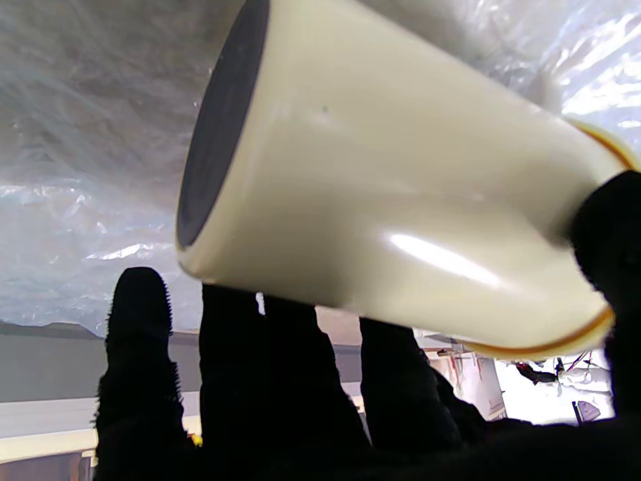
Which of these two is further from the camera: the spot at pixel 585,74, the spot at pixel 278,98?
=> the spot at pixel 585,74
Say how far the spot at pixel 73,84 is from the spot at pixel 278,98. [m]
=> around 0.088 meters
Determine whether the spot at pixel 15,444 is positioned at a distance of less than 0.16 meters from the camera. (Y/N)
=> N
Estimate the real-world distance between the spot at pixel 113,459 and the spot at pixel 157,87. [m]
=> around 0.105 meters
